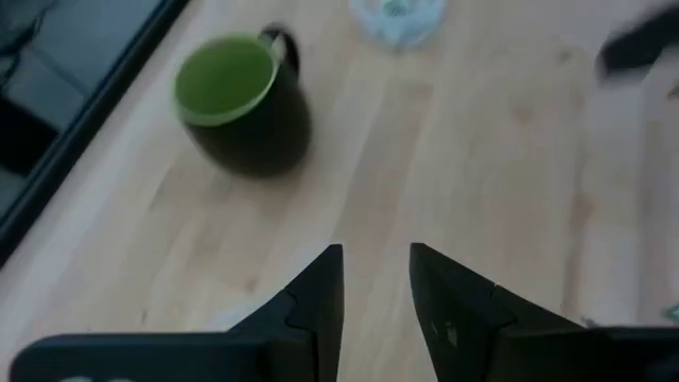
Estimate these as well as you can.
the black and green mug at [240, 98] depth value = 28.9 cm
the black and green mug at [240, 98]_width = 9.1 cm
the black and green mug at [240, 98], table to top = 10.4 cm
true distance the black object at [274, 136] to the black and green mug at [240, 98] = 5.6 cm
